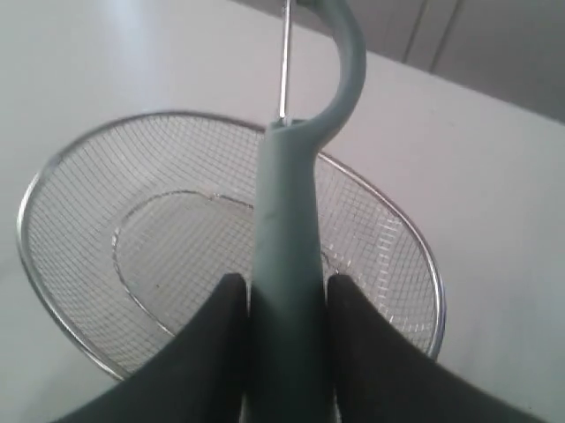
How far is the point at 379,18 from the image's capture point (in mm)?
606

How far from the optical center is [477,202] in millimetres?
413

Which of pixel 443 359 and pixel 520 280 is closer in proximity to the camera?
pixel 443 359

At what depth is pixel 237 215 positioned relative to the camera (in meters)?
0.383

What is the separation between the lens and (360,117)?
1.549 ft

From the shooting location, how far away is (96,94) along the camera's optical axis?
46.4 centimetres

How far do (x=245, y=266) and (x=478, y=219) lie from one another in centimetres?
21.7

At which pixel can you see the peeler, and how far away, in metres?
(287, 256), 0.108 metres

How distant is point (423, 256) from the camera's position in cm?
30.3

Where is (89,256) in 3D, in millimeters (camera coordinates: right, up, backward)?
(-150, -51, -343)

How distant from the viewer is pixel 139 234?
0.363 m

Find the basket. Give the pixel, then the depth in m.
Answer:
(53,162), 0.332 m

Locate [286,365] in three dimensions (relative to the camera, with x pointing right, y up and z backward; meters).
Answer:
(0.001, -0.038, -0.095)

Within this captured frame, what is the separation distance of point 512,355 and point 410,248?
0.375ft

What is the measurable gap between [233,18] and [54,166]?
33.1 centimetres

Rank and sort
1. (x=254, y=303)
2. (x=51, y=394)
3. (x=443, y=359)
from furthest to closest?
(x=443, y=359)
(x=51, y=394)
(x=254, y=303)

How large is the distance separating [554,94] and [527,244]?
11.10 inches

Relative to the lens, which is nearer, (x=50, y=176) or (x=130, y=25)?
(x=50, y=176)

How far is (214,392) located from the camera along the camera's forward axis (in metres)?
0.067
